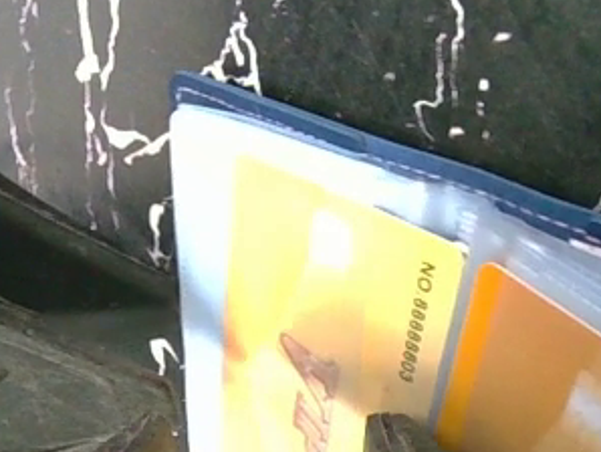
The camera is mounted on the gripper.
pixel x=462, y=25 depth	0.126 meters
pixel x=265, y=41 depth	0.161 meters
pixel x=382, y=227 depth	0.138 meters
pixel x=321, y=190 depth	0.147 meters
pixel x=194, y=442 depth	0.199 meters
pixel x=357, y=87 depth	0.145 meters
